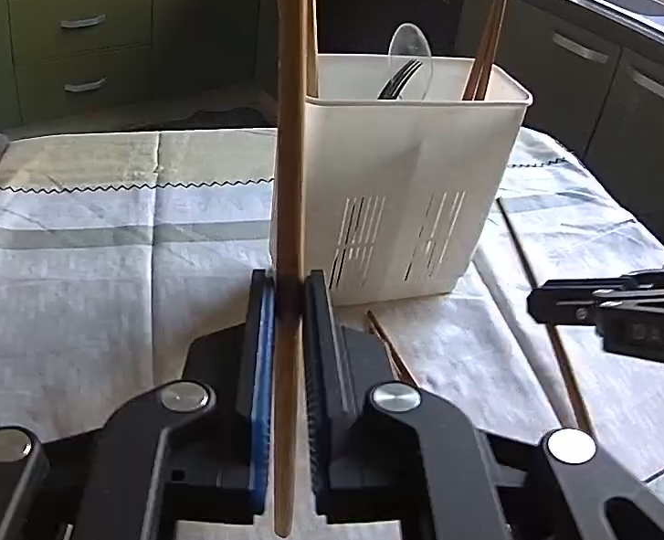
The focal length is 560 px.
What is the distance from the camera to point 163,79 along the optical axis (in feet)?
5.912

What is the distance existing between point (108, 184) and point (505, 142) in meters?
0.321

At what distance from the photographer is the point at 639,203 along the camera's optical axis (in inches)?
37.83

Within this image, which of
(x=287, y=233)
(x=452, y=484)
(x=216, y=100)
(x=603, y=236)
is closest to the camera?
(x=452, y=484)

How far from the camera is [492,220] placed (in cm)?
48.3

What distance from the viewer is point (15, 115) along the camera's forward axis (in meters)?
1.557

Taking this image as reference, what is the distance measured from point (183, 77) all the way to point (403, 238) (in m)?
1.716

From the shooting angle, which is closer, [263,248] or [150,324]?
[150,324]

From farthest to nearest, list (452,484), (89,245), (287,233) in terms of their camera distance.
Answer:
(89,245) > (287,233) > (452,484)

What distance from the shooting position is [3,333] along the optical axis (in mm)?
319

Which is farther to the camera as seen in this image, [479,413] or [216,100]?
[216,100]

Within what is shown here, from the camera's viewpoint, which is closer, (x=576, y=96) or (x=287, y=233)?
(x=287, y=233)

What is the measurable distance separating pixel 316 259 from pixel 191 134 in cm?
25.1

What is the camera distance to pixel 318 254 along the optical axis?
0.344 meters

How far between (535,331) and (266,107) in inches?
69.45

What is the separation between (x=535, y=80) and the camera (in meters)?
1.061

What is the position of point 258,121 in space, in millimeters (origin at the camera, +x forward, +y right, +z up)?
(1923, -260, 519)

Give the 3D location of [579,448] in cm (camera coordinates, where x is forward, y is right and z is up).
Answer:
(7.3, 3.5, -2.7)

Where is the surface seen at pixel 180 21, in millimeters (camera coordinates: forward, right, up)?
(1685, -503, 814)

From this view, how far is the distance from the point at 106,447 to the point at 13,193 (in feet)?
1.391

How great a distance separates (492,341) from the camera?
0.380m

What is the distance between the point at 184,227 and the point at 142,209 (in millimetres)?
41

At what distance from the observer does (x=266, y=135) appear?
54.2 centimetres
